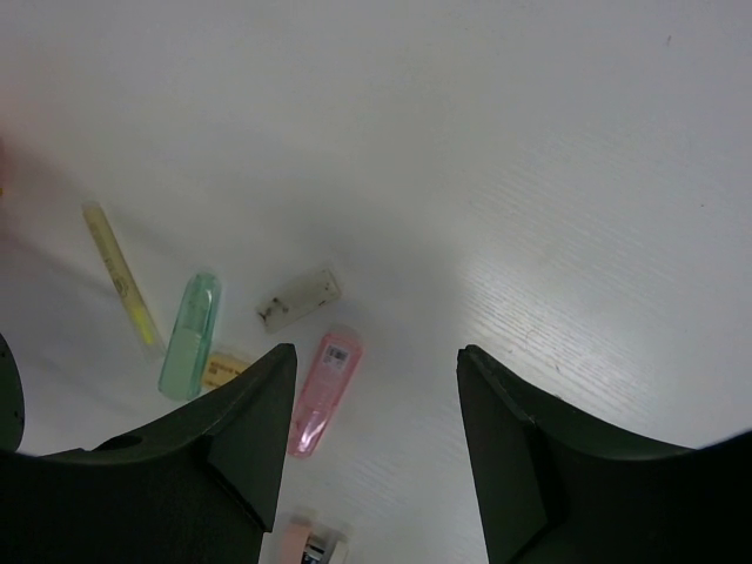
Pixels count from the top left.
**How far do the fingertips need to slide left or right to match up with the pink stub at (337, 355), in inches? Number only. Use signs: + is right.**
-1.0

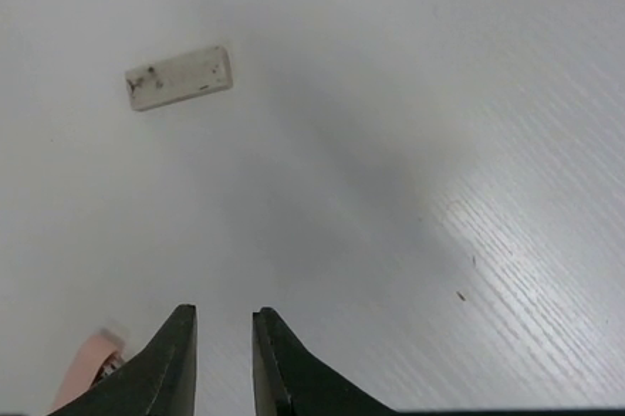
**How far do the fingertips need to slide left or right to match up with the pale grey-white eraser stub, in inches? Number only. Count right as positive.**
-0.5

